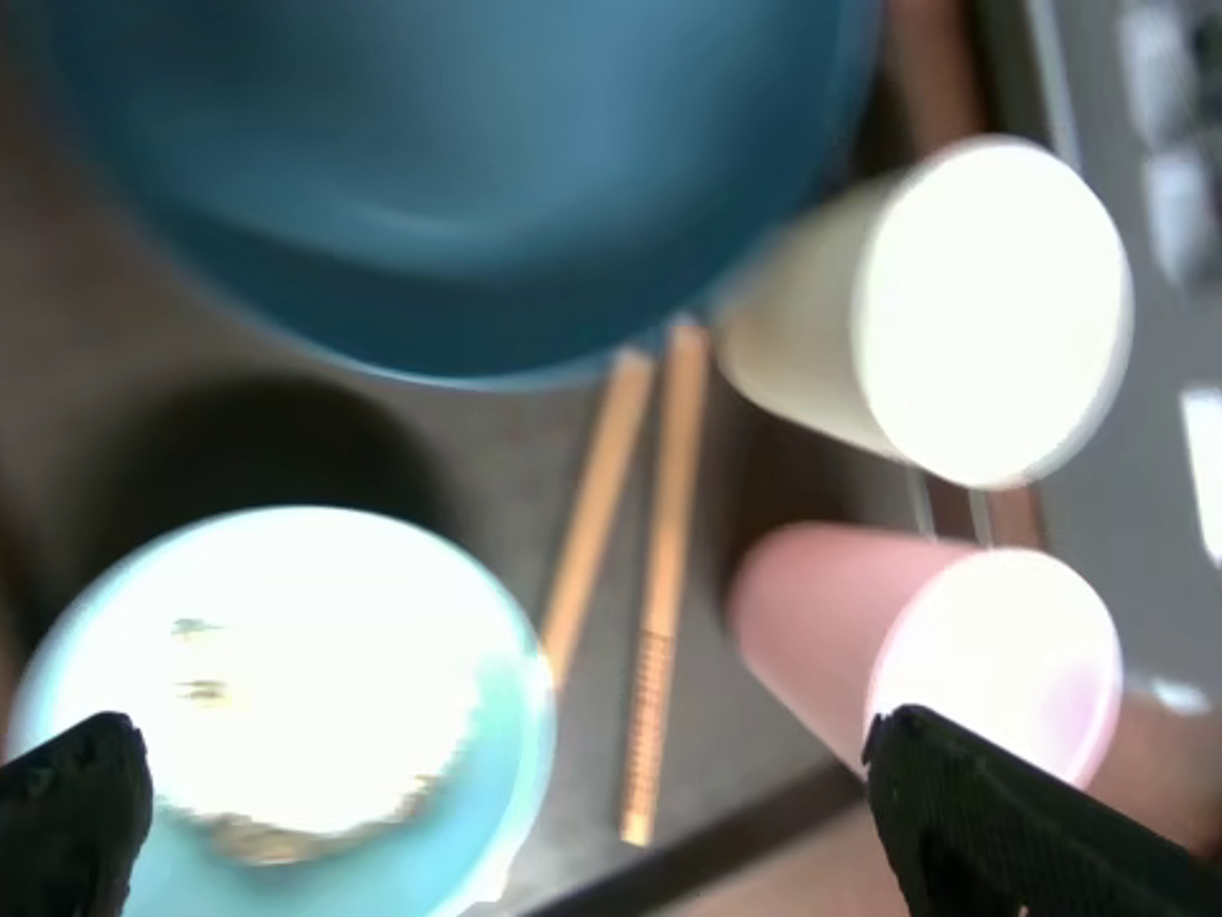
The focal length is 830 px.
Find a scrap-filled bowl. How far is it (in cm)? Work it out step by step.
Position in the image: (375, 635)
Endpoints: (14, 711), (551, 711)
Span in pixels = 551 − 14 = 537 px
Actual span ≈ 14.6 cm
Distance from the camera = focal length × actual span ÷ span in pixels = 830 × 14.6 ÷ 537 = 22.6 cm
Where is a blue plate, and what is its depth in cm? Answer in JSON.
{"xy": [464, 179], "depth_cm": 23.4}
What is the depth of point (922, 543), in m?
0.221
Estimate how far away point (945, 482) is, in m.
0.291
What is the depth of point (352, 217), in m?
0.227
